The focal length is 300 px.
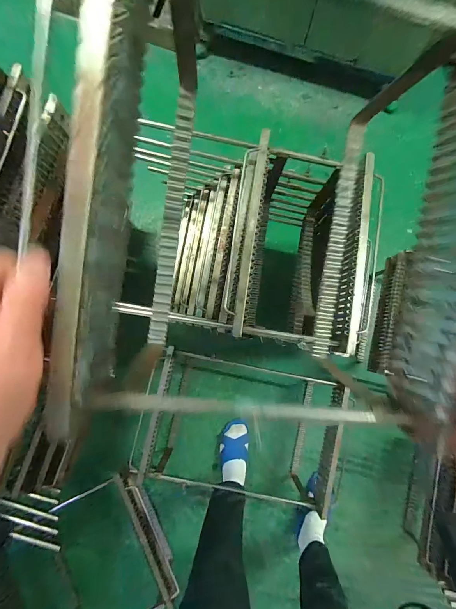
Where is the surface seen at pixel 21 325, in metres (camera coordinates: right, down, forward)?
(-0.142, 0.014, 0.219)

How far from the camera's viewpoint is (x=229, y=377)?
1158 mm

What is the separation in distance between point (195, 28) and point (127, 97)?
1.214 m

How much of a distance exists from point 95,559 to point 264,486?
2.088 feet

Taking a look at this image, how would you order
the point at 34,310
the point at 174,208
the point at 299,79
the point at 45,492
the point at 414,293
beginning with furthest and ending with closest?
the point at 299,79, the point at 45,492, the point at 174,208, the point at 414,293, the point at 34,310

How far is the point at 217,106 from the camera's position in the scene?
4.403 ft

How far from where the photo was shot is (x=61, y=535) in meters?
1.043

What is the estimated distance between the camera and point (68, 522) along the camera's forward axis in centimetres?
106.4

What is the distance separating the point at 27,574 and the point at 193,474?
546 millimetres

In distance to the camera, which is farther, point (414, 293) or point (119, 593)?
point (119, 593)

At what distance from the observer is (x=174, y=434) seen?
1154 mm

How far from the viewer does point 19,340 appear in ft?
0.716

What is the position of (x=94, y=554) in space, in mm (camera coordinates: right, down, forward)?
(-459, 871, 1083)

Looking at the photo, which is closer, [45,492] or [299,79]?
[45,492]

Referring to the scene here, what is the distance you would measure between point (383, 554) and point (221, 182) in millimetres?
1447

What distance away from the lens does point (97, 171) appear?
22.9 cm

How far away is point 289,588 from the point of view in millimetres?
1105

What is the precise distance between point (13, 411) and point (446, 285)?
0.384m

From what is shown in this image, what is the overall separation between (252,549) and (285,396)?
22.23 inches

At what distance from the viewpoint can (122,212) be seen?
0.938 ft

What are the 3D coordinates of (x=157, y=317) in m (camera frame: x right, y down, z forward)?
(-0.102, 0.019, 0.451)

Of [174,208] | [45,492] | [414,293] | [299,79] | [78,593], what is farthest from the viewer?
[299,79]
